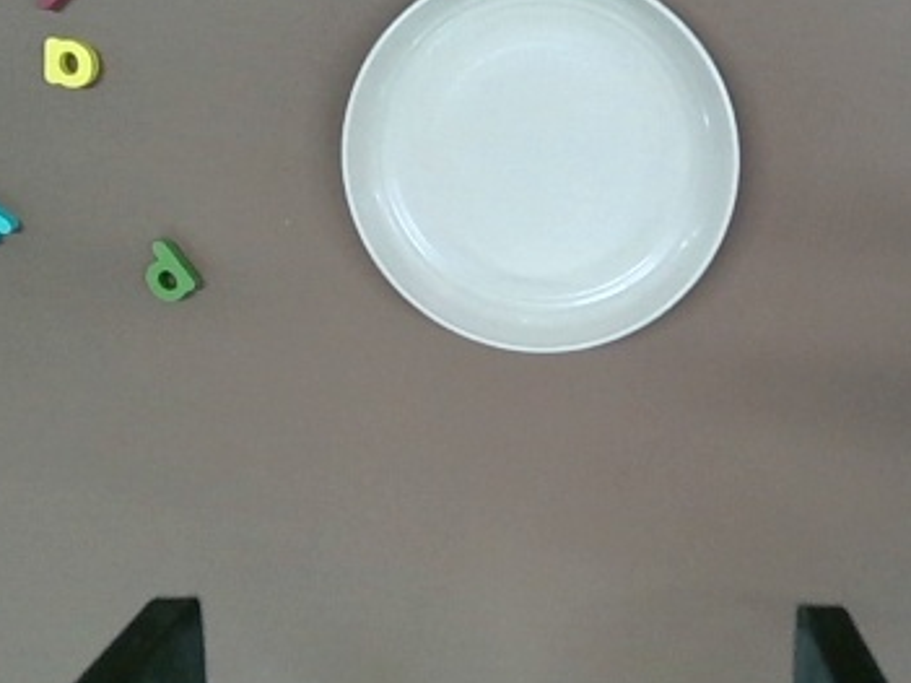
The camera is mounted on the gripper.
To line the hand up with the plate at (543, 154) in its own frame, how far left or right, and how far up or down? 2 millimetres to the left and 73 millimetres up
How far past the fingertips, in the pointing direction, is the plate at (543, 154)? 367 millimetres
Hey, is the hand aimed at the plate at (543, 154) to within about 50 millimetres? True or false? false
